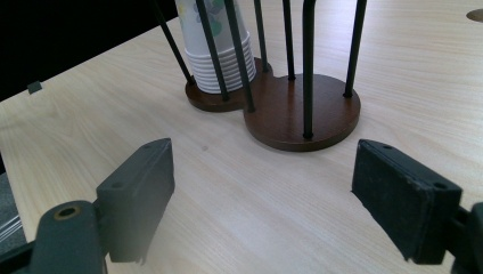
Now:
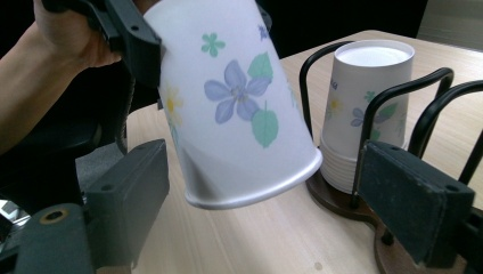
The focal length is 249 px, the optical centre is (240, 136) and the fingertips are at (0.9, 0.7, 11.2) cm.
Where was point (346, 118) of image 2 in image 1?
[191, 16]
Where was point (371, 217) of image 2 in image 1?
[241, 102]
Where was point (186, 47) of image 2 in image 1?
out of view
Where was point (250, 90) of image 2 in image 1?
out of view
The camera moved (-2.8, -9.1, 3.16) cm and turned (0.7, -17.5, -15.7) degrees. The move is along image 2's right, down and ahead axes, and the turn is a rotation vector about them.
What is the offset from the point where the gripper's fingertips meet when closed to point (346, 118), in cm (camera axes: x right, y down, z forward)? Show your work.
In image 1: (191, 16)
Lens distortion: small
Corrected for the turn = (191, 16) rotated by (-0.7, 17.5, 15.7) degrees = (301, 21)
Disparity in y = 21 − 118 = -97 px
Pixels from centre = 21 − 136 = -115 px
Depth = (focal length × move down − pixels from centre × move ahead) ÷ disparity = (249 × (-9.1) − (-115) × 3.16) ÷ (-97) = (-2265.9 − (-363.4)) ÷ (-97) = -1902.5 ÷ (-97) = 19.6 cm
Right of the camera = (x − centre x) × depth ÷ focal length = (346 − 240) × 19.6 ÷ 249 = 8.3 cm
Down from the camera = (y − centre y) × depth ÷ focal length = (118 − 136) × 19.6 ÷ 249 = -1.4 cm
From the fingertips = (right, down, depth) − fingertips = (8.3, -1.4, 19.6) − (0.9, 0.7, 11.2) = (7.4, -2.1, 8.4) cm
Between the fingers? no
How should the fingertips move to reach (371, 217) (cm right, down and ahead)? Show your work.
In image 1: (241, 102)
Lens distortion: small
Corrected for the turn = (241, 102) rotated by (-0.7, 17.5, 15.7) degrees = (328, 116)
Disparity in y = 116 − 217 = -101 px
Pixels from centre = 116 − 136 = -20 px
Depth = (focal length × move down − pixels from centre × move ahead) ÷ disparity = (249 × (-9.1) − (-20) × 3.16) ÷ (-101) = (-2265.9 − (-63.2)) ÷ (-101) = -2202.7 ÷ (-101) = 21.8 cm
Right of the camera = (x − centre x) × depth ÷ focal length = (371 − 240) × 21.8 ÷ 249 = 11.5 cm
Down from the camera = (y − centre y) × depth ÷ focal length = (217 − 136) × 21.8 ÷ 249 = 7.1 cm
From the fingertips = (right, down, depth) − fingertips = (11.5, 7.1, 21.8) − (0.9, 0.7, 11.2) = (10.6, 6.4, 10.6) cm
Between the fingers? no
